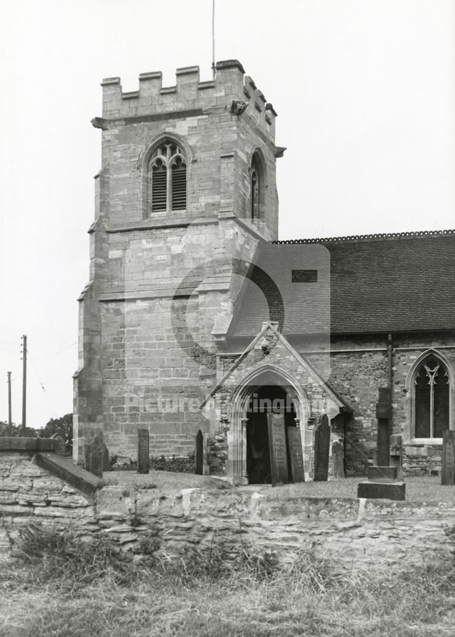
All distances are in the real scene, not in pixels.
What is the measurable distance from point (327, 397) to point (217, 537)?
11.9 metres

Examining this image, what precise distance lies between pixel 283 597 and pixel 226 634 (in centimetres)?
102

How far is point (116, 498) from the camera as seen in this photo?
9.58 metres

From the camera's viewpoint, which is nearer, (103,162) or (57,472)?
(57,472)

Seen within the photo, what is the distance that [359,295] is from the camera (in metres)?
24.1

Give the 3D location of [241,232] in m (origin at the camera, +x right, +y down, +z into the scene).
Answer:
(0.44, -2.65, 25.67)

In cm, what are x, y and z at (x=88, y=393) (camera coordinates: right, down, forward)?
(-418, 225, 2497)

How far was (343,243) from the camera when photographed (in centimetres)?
2636

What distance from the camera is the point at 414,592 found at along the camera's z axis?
8.05 m

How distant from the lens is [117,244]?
25.9 m

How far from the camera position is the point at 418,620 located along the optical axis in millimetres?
7531

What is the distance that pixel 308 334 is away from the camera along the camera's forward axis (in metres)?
22.9

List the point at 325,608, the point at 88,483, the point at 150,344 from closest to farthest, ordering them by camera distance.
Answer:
the point at 325,608, the point at 88,483, the point at 150,344

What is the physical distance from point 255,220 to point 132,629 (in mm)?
20560

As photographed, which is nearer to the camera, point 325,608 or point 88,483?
point 325,608

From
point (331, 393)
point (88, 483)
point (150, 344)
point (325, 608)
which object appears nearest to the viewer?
point (325, 608)

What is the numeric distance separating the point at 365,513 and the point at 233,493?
1501 millimetres

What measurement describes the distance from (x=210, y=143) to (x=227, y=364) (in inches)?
278

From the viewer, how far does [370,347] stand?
22562 mm

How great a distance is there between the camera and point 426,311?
74.6ft

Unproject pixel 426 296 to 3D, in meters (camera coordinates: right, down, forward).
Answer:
(5.59, -0.62, 23.42)

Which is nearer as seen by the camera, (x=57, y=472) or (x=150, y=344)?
(x=57, y=472)

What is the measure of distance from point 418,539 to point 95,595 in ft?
11.1
